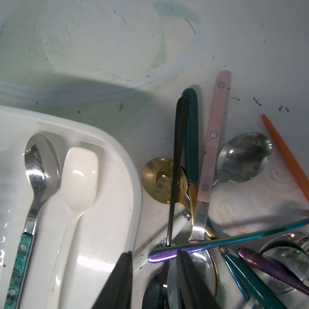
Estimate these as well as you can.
(1) State the lateral offset of the white spoon at column 80, row 174 with respect to the gripper tips.
Solution: Left 0.070 m.
(2) What two moves in the plane at right angles to the fingers would put the TCP in line with the teal-handled silver spoon at column 40, row 165?
Solution: Left 0.103 m, then up 0.011 m.
(3) In this picture, how far from the camera is the teal-handled silver spoon at column 40, row 165?
Solution: 0.161 m.
